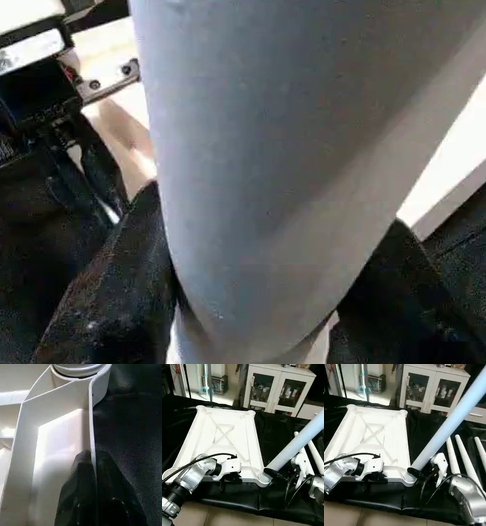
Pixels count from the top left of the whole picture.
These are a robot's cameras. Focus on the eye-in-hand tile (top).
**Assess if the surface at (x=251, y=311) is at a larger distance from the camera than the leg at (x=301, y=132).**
Yes.

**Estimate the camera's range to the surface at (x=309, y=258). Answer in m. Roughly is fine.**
Looks like 0.07 m.

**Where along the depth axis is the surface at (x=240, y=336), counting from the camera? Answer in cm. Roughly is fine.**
The depth is 8 cm.

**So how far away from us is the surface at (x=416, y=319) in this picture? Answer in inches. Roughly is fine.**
About 3 in from the camera.

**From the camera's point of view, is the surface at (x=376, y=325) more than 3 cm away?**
Yes.

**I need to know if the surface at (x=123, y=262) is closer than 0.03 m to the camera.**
No.

